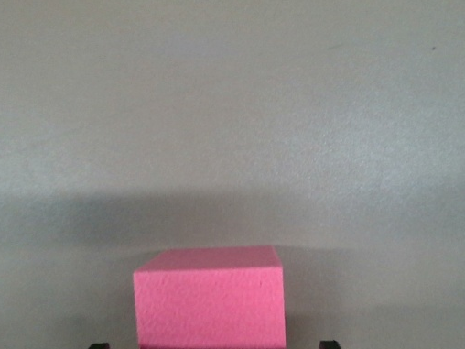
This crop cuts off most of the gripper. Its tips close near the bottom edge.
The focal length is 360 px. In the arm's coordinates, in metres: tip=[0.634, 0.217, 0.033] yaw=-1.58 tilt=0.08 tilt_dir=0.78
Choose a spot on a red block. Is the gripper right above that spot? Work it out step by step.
Red block: at (210, 312)
Where the gripper would land: (216, 346)
Offset right in the image ≈ 0.000 m
Offset up in the image ≈ 0.024 m
Image right, in the arm's axes = (cos(yaw), sin(yaw)) = (cos(-1.58), sin(-1.58)) = (-0.009, -1.000)
Image up, in the arm's axes = (-sin(yaw), cos(yaw)) = (1.000, -0.009)
Move = offset right * image right + offset up * image up = 0.000 * (-0.009, -1.000) + 0.024 * (1.000, -0.009) = (0.024, 0.000) m
Goal = tip + move = (0.634, 0.217) + (0.024, 0.000) = (0.658, 0.217) m
Distance to move = sqrt(0.024^2 + 0.000^2) = 0.024 m
Lined up (within 0.02 m)? 0.024 >= 0.02, so no
